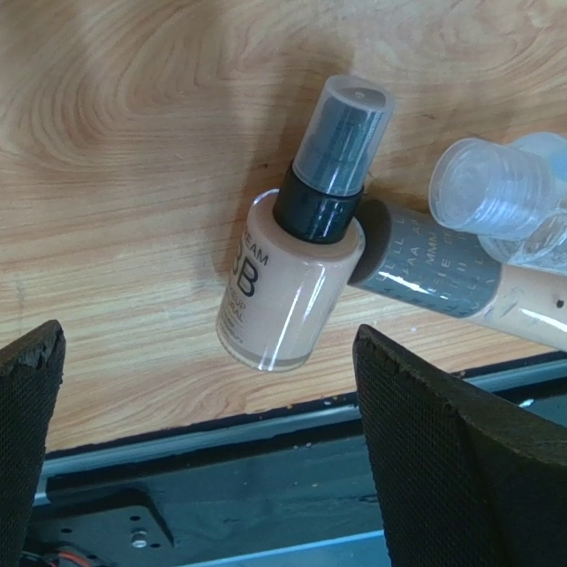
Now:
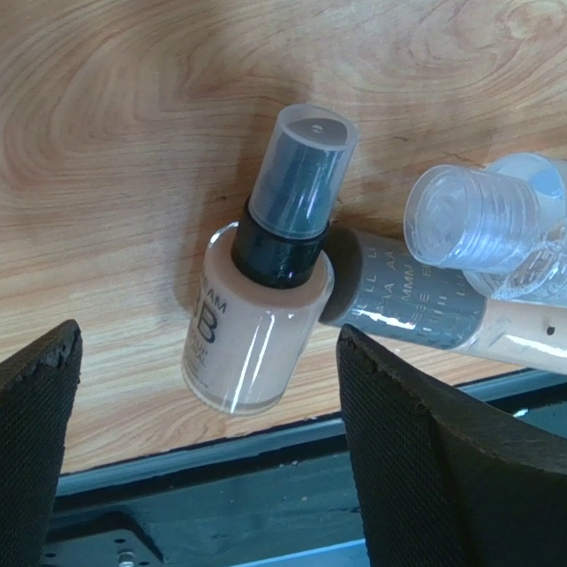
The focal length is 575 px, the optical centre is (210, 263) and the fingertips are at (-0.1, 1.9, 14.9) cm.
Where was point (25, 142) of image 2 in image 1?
[94, 102]
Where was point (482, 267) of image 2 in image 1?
[500, 232]
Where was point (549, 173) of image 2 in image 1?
[564, 152]
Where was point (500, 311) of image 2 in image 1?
[514, 280]
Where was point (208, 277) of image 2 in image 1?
[251, 233]
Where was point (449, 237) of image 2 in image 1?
[470, 205]
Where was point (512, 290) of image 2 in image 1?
[527, 255]
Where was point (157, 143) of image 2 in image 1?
[212, 109]
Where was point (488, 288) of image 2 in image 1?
[504, 255]
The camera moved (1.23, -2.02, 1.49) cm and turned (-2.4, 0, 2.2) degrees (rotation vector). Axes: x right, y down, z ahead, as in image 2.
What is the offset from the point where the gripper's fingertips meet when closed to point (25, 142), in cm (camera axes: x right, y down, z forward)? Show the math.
Match in image 1: (94, 102)
Lens distortion: small
With the camera's turn undone = (94, 102) rotated by (2.4, 0, -2.2) degrees = (86, 80)
Shift in y = 80 - 142 = -62 px
Pixels from centre = 80 - 263 = -183 px
Depth = (focal length × move down - pixels from centre × move ahead) / shift = (575 × (-2.02) - (-183) × 1.49) / (-62) = (-1161.5 - (-272.67)) / (-62) = -888.83 / (-62) = 14.3 cm
Right of the camera = (x - centre x) × depth / focal length = (25 - 210) × 14.3 / 575 = -4.6 cm
Down from the camera = (y - centre y) × depth / focal length = (142 - 263) × 14.3 / 575 = -3.0 cm
From the fingertips = (right, down, depth) - fingertips = (-4.6, -3.0, 14.3) - (-0.1, 1.9, 14.9) = (-4.5, -4.9, -0.6) cm
If I closed now, would that point be between the fingertips? no
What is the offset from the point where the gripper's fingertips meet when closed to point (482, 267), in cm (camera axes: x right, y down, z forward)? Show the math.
Match in image 1: (500, 232)
Lens distortion: small
With the camera's turn undone = (500, 232) rotated by (2.4, 0, -2.2) degrees = (499, 197)
Shift in y = 197 - 267 = -70 px
Pixels from centre = 197 - 263 = -66 px
Depth = (focal length × move down - pixels from centre × move ahead) / shift = (575 × (-2.02) - (-66) × 1.49) / (-70) = (-1161.5 - (-98.34)) / (-70) = -1063.16 / (-70) = 15.2 cm
Right of the camera = (x - centre x) × depth / focal length = (482 - 210) × 15.2 / 575 = 7.2 cm
Down from the camera = (y - centre y) × depth / focal length = (267 - 263) × 15.2 / 575 = 0.1 cm
From the fingertips = (right, down, depth) - fingertips = (7.2, 0.1, 15.2) - (-0.1, 1.9, 14.9) = (7.3, -1.8, 0.3) cm
If I closed now, would that point be between the fingertips? no
